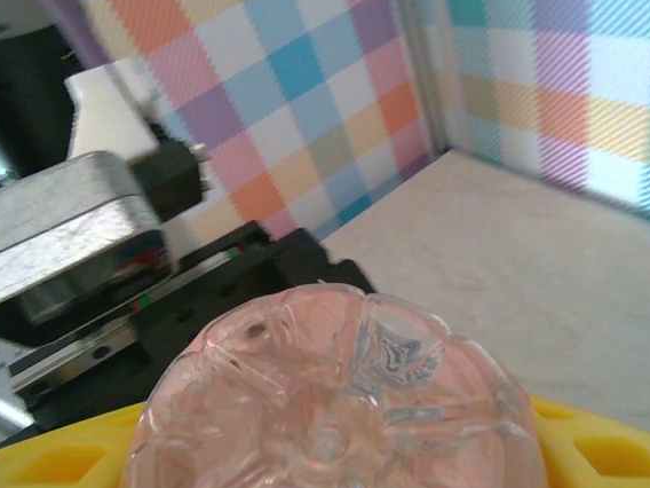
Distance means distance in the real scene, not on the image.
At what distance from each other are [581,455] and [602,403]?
20.76 inches

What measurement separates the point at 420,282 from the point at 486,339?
15.1 centimetres

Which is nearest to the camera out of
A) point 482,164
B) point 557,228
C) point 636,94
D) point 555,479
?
point 555,479

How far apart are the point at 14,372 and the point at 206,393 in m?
0.108

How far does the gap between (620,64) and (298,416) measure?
687 mm

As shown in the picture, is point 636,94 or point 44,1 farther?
point 636,94

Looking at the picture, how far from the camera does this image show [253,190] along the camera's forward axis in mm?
839

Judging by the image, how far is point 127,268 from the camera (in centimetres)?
11.4

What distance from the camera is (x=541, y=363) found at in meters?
0.550

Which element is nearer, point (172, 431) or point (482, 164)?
point (172, 431)

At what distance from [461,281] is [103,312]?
620mm

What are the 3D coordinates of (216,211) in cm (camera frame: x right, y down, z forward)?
(-19.6, -5.9, 82.0)

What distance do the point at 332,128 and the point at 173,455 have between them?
0.842m

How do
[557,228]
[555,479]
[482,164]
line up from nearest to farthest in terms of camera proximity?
[555,479]
[557,228]
[482,164]

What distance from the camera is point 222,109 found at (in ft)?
2.452

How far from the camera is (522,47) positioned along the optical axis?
689 millimetres

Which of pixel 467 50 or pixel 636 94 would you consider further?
pixel 467 50

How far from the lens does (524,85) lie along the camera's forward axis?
72.6 centimetres

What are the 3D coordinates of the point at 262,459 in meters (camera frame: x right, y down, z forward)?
(-0.009, 0.032, 0.065)

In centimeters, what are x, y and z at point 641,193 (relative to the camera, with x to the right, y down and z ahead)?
(46.9, -7.5, 65.6)

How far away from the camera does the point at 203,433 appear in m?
0.068

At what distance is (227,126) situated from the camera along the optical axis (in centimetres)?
76.4

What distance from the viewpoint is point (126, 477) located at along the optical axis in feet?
0.213
